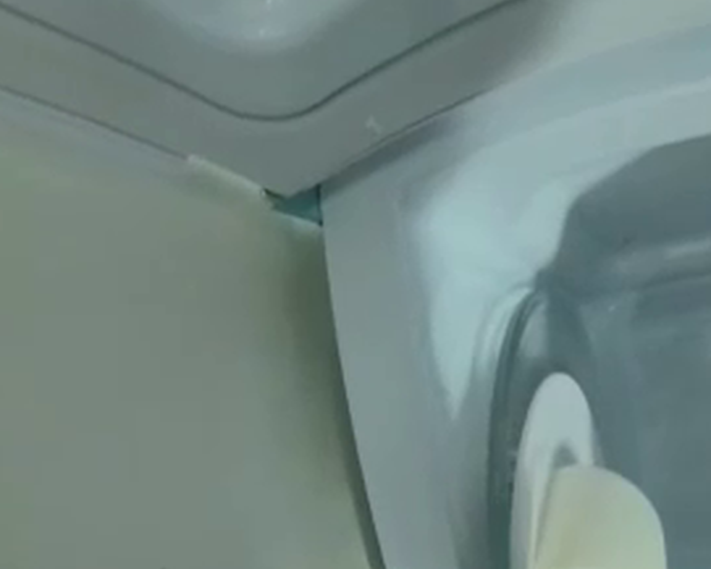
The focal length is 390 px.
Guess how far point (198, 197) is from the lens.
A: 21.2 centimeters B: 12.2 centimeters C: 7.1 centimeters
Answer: B
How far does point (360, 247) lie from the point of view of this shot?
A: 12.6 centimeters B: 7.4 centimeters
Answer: A
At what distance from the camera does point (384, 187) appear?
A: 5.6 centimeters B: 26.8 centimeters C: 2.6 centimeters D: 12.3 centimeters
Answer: D
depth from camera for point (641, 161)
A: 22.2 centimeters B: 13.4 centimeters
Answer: B
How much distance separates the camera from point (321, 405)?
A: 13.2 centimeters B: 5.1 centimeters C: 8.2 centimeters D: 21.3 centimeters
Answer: A
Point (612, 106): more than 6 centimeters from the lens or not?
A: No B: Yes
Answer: B
